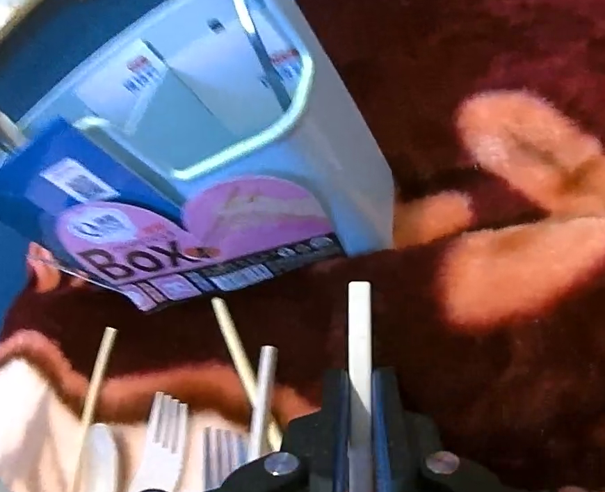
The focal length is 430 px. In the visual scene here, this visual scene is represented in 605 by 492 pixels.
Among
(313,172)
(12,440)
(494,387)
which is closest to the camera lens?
(494,387)

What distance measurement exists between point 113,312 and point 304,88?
176 mm

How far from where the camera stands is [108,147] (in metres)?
0.120

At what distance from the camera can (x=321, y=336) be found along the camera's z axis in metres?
0.157

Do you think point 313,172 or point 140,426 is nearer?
point 313,172

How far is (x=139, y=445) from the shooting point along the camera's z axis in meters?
0.173

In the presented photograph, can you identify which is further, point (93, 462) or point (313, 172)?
point (93, 462)

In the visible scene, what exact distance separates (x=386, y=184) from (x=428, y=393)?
100 millimetres

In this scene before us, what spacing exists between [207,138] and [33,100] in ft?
2.113

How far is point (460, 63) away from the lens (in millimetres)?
205

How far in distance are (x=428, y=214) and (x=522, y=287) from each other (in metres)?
0.067

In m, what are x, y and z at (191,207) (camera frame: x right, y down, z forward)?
(-0.039, -0.014, 0.146)

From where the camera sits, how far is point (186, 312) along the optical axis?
19.9 cm

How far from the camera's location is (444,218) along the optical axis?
17.9 cm

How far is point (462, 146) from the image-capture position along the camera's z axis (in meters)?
0.185

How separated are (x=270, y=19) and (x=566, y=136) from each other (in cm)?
13.4

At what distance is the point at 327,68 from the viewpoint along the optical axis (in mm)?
149

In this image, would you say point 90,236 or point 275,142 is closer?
point 275,142

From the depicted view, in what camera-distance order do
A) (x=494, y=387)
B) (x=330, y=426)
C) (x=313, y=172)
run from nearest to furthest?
(x=330, y=426)
(x=494, y=387)
(x=313, y=172)

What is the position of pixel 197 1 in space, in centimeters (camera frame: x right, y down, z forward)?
(-4.3, -9.3, 14.2)

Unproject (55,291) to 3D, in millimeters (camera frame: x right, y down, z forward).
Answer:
(-198, 32, 298)

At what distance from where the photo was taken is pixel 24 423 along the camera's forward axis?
0.236m

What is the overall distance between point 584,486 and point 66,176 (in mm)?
189
